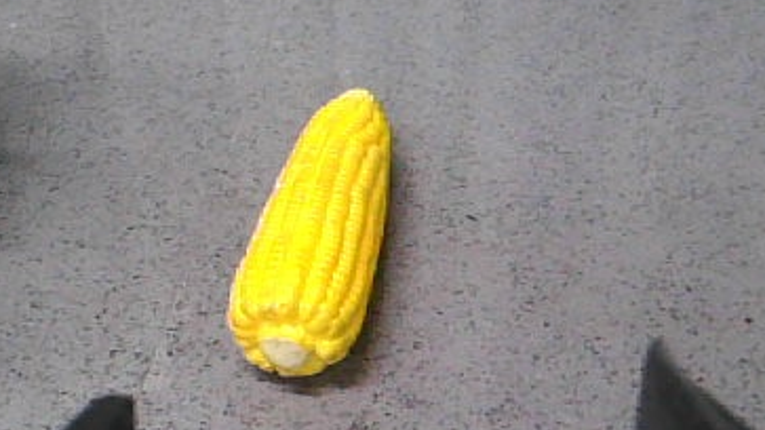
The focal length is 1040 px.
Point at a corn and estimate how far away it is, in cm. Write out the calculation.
Position in the image: (306, 270)
Endpoints: (261, 212), (377, 251)
Size in pixels = sqrt((377 - 261)^2 + (251 - 212)^2) = 122 px
True size ≈ 4.9 cm
Depth = focal length * true size / size in pixels = 1040 * 4.9 / 122 = 41.8 cm
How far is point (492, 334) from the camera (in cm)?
42.0
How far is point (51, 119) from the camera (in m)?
0.545
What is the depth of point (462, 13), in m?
0.650
